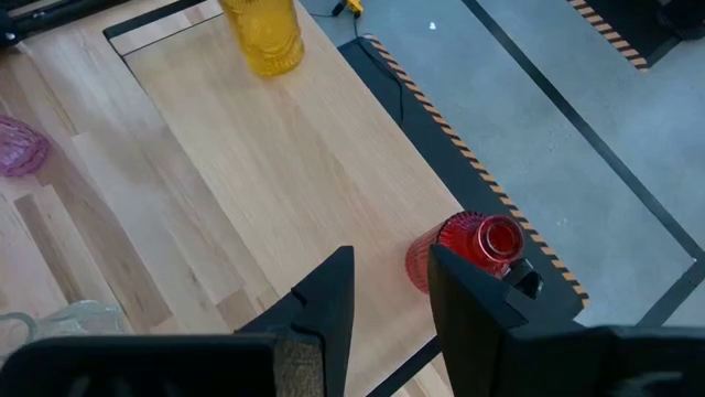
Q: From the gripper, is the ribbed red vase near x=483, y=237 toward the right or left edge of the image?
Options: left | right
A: right
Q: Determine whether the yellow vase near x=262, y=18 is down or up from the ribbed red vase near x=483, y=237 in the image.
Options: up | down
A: up
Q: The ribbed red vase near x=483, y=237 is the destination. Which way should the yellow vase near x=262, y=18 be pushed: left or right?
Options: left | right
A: right
